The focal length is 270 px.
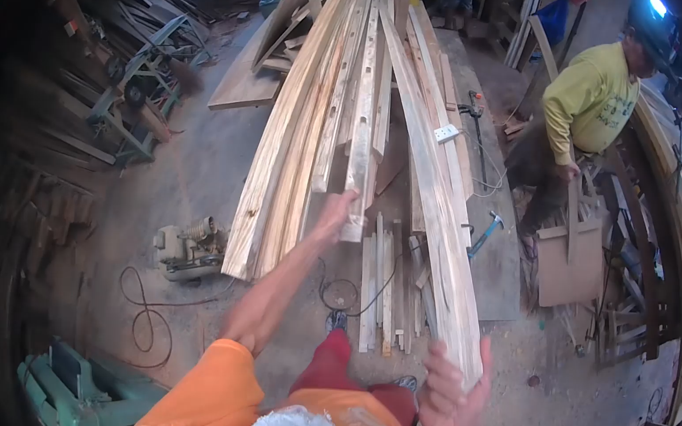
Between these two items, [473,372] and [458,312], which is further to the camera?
[458,312]

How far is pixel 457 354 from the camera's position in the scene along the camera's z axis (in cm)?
25.2

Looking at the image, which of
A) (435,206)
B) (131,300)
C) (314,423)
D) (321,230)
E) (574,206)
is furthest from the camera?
(131,300)

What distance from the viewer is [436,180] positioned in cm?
41.5

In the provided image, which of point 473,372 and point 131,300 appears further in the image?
point 131,300

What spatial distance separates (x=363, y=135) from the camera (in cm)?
66.2

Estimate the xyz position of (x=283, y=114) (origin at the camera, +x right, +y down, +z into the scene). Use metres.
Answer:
(-0.178, -0.304, 0.785)

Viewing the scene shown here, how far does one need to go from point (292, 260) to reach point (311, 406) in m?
0.290

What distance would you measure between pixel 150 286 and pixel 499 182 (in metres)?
2.476

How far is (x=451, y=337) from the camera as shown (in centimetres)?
26.8

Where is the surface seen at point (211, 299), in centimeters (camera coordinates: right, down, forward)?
(-87.0, 57.1, 160.5)

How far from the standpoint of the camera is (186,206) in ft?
6.102

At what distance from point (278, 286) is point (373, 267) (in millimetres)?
1174

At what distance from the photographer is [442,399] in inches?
8.87

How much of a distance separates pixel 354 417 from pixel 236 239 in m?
0.504

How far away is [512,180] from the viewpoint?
1.362 metres

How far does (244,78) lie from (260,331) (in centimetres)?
145.1

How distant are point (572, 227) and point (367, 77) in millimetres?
1112

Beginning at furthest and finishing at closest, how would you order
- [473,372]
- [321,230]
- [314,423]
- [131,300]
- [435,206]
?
[131,300], [321,230], [435,206], [473,372], [314,423]

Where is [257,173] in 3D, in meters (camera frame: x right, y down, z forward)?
(-0.230, -0.110, 0.717)

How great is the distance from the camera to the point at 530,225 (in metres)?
1.409

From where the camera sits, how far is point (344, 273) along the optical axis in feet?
5.193

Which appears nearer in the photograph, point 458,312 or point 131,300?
point 458,312
